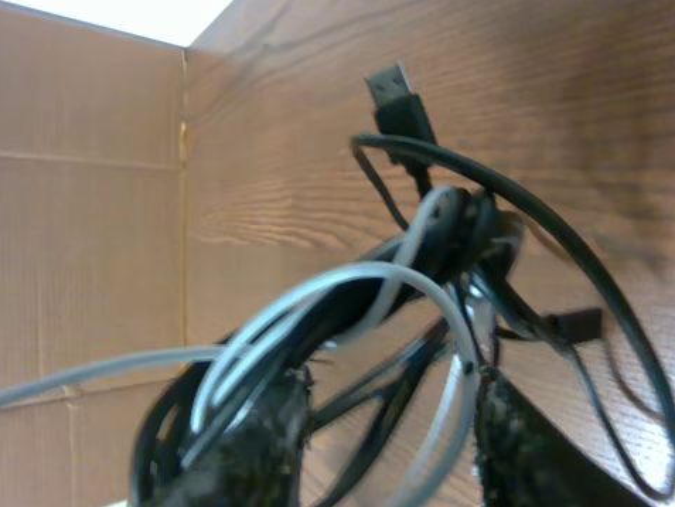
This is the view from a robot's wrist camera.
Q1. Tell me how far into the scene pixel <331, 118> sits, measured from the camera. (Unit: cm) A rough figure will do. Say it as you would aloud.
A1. Forty-five centimetres.

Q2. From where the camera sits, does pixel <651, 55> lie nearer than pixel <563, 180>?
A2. Yep.

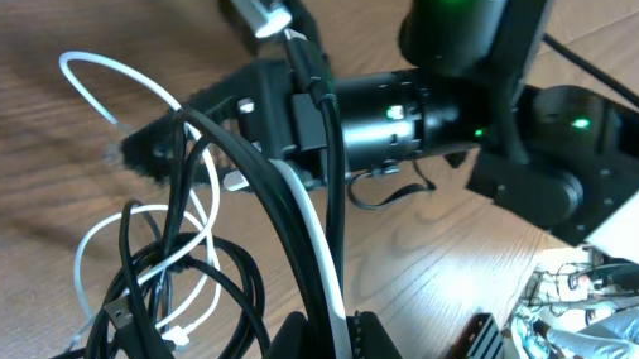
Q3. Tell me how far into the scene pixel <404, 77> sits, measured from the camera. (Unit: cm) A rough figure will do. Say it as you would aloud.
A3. Twenty-four centimetres.

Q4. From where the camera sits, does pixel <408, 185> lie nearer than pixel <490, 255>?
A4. Yep.

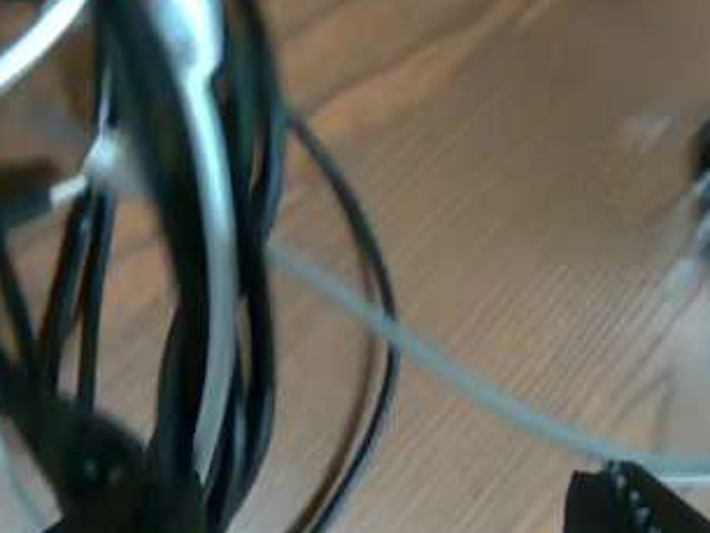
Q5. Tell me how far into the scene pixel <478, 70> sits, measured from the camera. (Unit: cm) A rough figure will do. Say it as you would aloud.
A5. Thirty-two centimetres.

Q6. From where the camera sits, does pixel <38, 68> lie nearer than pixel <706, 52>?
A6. Yep.

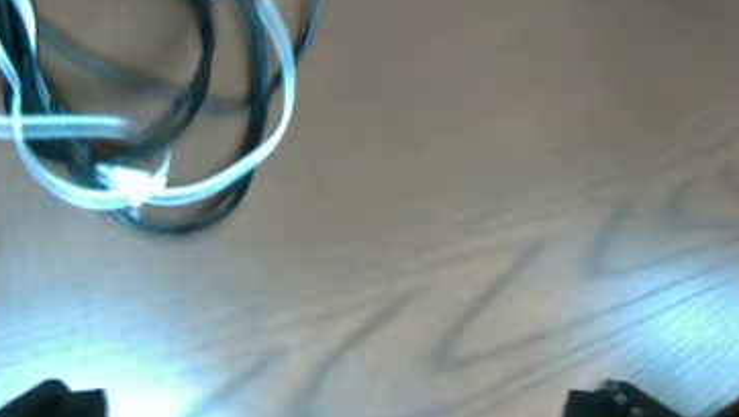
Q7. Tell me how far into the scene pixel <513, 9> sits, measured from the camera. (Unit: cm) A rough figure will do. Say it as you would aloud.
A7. Forty-three centimetres.

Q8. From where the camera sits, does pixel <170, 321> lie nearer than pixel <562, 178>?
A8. Yep.

